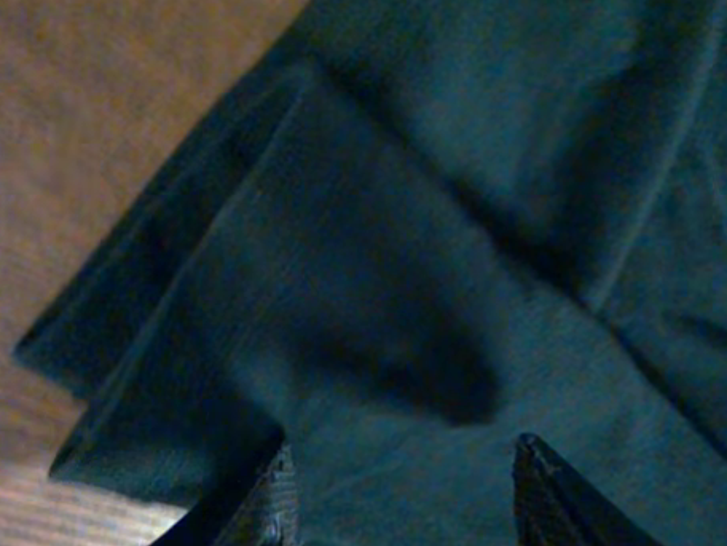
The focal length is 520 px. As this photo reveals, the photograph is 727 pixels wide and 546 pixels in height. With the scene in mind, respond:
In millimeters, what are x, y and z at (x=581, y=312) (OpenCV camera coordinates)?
(55, 10, 127)

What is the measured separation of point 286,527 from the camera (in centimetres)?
9.0

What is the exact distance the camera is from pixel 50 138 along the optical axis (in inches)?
3.45

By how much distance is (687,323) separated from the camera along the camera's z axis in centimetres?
15.0

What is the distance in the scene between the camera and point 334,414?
0.353ft

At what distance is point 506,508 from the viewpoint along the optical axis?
133 mm

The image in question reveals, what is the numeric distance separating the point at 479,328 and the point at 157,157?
7.5 cm

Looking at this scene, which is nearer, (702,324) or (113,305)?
(113,305)

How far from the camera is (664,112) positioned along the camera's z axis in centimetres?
11.6

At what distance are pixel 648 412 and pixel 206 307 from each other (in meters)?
0.128

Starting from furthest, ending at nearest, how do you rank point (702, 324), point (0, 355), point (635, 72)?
point (702, 324) > point (635, 72) > point (0, 355)

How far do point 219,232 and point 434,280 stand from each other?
46 millimetres

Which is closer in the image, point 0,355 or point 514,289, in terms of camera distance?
point 0,355

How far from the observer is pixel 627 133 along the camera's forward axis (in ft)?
0.383

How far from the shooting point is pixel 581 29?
0.112 metres

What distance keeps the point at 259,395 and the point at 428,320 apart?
39 mm

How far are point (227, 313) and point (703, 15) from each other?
0.416 feet

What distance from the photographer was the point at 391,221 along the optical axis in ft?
0.349

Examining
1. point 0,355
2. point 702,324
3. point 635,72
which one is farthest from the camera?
point 702,324

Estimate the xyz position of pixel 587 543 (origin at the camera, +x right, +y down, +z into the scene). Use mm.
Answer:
(26, 32, 58)

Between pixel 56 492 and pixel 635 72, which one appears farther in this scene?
pixel 635 72

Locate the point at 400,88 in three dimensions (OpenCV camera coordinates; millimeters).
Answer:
(8, -36, 103)

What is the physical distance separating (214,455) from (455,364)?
5.4 centimetres
